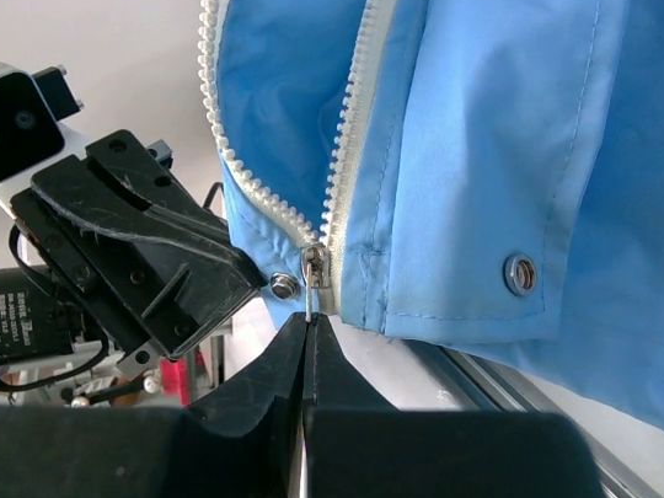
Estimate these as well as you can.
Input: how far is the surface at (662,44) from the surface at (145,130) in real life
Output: 63.8 cm
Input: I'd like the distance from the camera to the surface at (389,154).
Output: 13.8 cm
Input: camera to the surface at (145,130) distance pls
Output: 66.5 cm
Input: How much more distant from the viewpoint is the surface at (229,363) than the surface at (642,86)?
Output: 76.1 cm
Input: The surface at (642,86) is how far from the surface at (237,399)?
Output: 15.2 cm
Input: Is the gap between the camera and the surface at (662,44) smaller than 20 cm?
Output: yes
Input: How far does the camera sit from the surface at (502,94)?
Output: 12.6 cm
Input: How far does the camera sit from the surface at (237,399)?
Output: 8.1 cm
